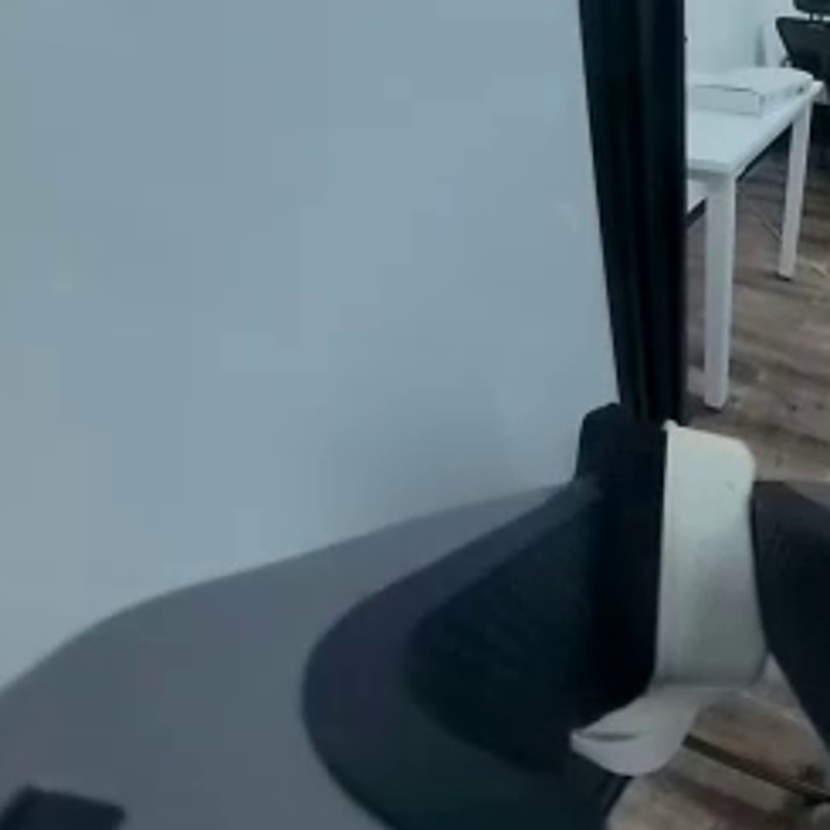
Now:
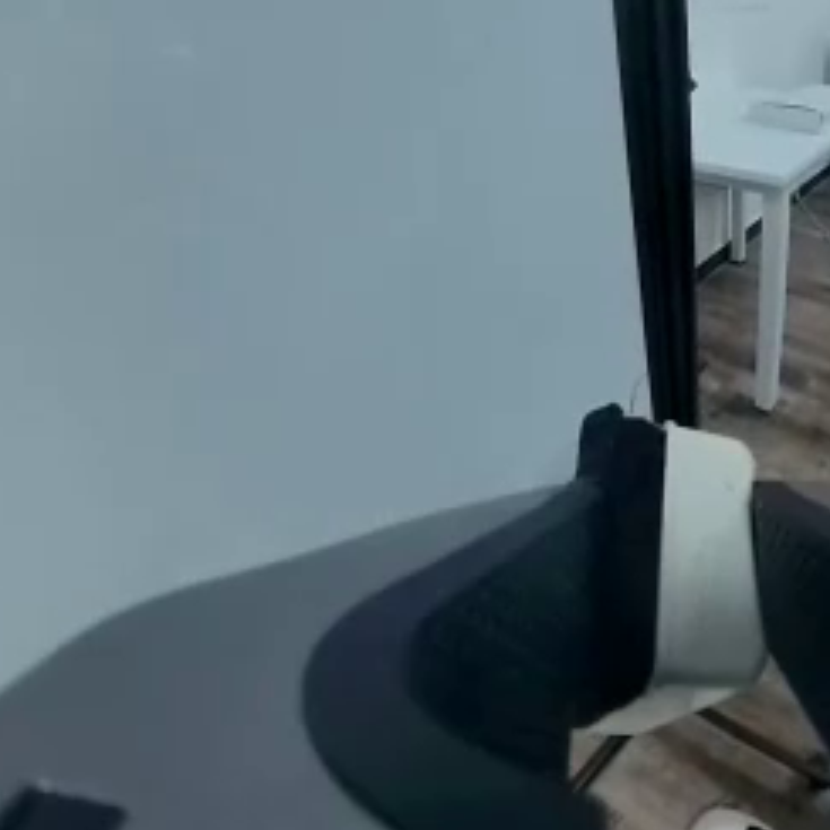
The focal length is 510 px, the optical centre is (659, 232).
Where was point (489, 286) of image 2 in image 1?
[364, 402]
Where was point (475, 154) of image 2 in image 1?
[304, 149]
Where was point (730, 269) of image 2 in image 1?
hidden
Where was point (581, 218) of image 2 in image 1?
[524, 252]
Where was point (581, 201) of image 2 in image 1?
[522, 224]
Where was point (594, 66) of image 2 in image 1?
out of view
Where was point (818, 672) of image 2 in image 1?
on the gripper
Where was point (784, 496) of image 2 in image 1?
on the gripper
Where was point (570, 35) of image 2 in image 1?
out of view
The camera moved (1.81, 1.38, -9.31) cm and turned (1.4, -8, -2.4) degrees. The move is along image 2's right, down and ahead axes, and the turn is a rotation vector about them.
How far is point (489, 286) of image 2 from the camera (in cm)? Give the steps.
In image 1: (364, 402)
Lens distortion: too large to triangulate
Depth ≈ 19.3 cm
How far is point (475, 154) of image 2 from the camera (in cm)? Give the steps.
In image 1: (304, 149)
Lens distortion: too large to triangulate
Depth ≈ 17.5 cm
